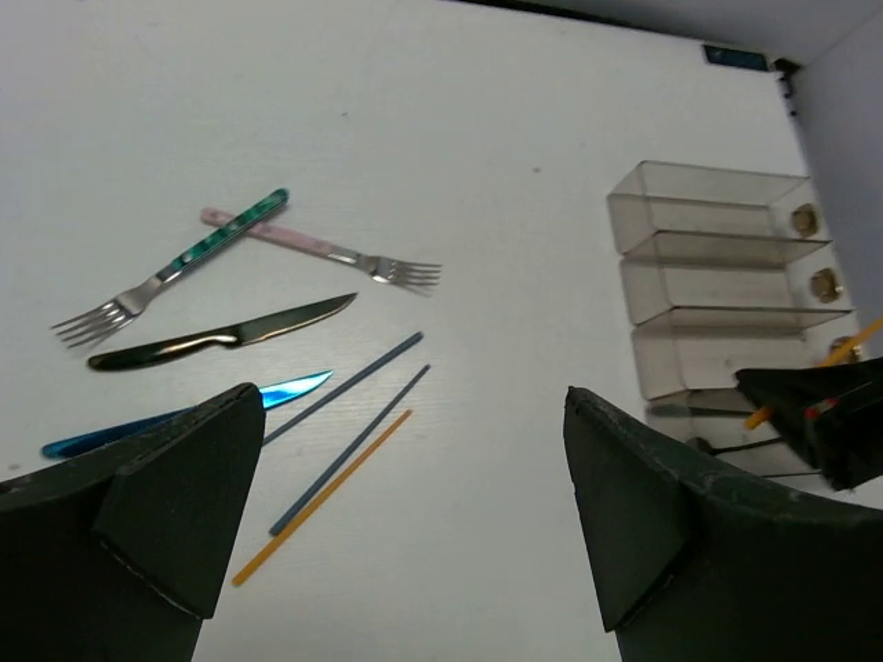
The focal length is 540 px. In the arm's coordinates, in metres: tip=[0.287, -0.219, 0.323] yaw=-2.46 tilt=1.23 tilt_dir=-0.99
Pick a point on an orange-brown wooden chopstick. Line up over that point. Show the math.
Orange-brown wooden chopstick: pixel (335, 483)
Going straight down, the gripper lands at: (314, 479)
Offset right in the image ≈ 0.017 m
Offset up in the image ≈ -0.002 m
Image right, in the arm's axes = (cos(yaw), sin(yaw)) = (cos(-2.46), sin(-2.46)) = (-0.777, -0.630)
Image up, in the arm's axes = (-sin(yaw), cos(yaw)) = (0.630, -0.777)
Move = offset right × image right + offset up × image up = 0.017 × (-0.777, -0.630) + (-0.002) × (0.630, -0.777) = (-0.014, -0.009) m
New position = tip + move = (0.287, -0.219) + (-0.014, -0.009) = (0.273, -0.228) m
Length of the move = √((-0.014)² + (-0.009)²) = 0.017 m
Already lined up (within 0.02 m)? 0.017 < 0.02, so yes
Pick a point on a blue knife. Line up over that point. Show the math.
Blue knife: pixel (278, 393)
Going straight down, the gripper lands at: (314, 479)
Offset right in the image ≈ -0.034 m
Offset up in the image ≈ 0.068 m
Image right, in the arm's axes = (cos(yaw), sin(yaw)) = (cos(-2.46), sin(-2.46)) = (-0.777, -0.630)
Image up, in the arm's axes = (-sin(yaw), cos(yaw)) = (0.630, -0.777)
Move = offset right × image right + offset up × image up = -0.034 × (-0.777, -0.630) + 0.068 × (0.630, -0.777) = (0.069, -0.031) m
New position = tip + move = (0.287, -0.219) + (0.069, -0.031) = (0.356, -0.250) m
Length of the move = √(0.069² + (-0.031)²) = 0.076 m
Already lined up (within 0.02 m)? 0.076 ≥ 0.02, so no
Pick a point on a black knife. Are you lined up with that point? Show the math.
Black knife: pixel (258, 330)
Going straight down, the gripper lands at: (314, 479)
Offset right in the image ≈ -0.056 m
Offset up in the image ≈ 0.120 m
Image right, in the arm's axes = (cos(yaw), sin(yaw)) = (cos(-2.46), sin(-2.46)) = (-0.777, -0.630)
Image up, in the arm's axes = (-sin(yaw), cos(yaw)) = (0.630, -0.777)
Move = offset right × image right + offset up × image up = -0.056 × (-0.777, -0.630) + 0.120 × (0.630, -0.777) = (0.119, -0.058) m
New position = tip + move = (0.287, -0.219) + (0.119, -0.058) = (0.406, -0.277) m
Length of the move = √(0.119² + (-0.058)²) = 0.132 m
Lined up (within 0.02 m)? 0.132 ≥ 0.02, so no
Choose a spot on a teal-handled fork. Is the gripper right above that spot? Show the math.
Teal-handled fork: pixel (90, 327)
Going straight down, the gripper lands at: (314, 479)
Offset right in the image ≈ -0.183 m
Offset up in the image ≈ 0.111 m
Image right, in the arm's axes = (cos(yaw), sin(yaw)) = (cos(-2.46), sin(-2.46)) = (-0.777, -0.630)
Image up, in the arm's axes = (-sin(yaw), cos(yaw)) = (0.630, -0.777)
Move = offset right × image right + offset up × image up = -0.183 × (-0.777, -0.630) + 0.111 × (0.630, -0.777) = (0.212, 0.029) m
New position = tip + move = (0.287, -0.219) + (0.212, 0.029) = (0.499, -0.190) m
Length of the move = √(0.212² + 0.029²) = 0.214 m
Lined up (within 0.02 m)? 0.214 ≥ 0.02, so no
